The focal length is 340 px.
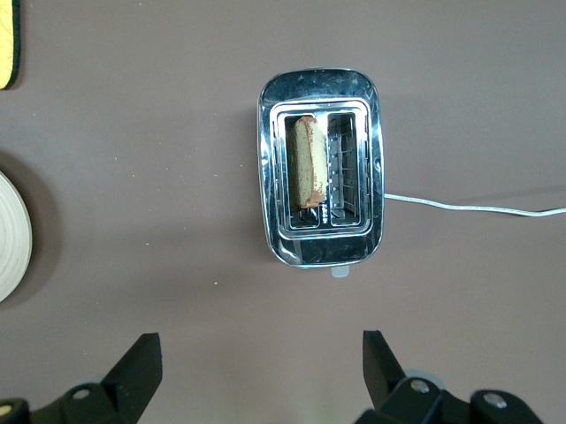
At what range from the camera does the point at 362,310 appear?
632mm

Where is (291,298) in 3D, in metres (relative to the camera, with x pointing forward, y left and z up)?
(0.627, -0.011, -0.155)

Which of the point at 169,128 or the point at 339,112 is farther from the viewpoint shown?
the point at 169,128

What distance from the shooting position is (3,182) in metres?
0.56

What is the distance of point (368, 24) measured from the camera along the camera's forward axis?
22.57 inches

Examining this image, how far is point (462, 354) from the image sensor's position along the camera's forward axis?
2.118ft

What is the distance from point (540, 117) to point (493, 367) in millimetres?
470

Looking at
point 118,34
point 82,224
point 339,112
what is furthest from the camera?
point 82,224

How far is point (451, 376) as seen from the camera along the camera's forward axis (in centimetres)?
65.0

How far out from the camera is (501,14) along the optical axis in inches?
22.60

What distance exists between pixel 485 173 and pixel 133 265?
0.65m

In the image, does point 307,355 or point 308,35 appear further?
point 307,355

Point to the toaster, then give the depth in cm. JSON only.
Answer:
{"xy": [320, 244], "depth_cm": 43.1}

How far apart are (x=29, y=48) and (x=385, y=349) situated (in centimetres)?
72.1

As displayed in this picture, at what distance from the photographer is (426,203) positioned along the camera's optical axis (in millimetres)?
609

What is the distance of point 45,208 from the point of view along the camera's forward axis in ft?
1.97

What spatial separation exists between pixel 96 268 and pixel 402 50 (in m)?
0.66

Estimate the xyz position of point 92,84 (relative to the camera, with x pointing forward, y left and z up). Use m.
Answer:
(0.577, 0.328, 0.220)
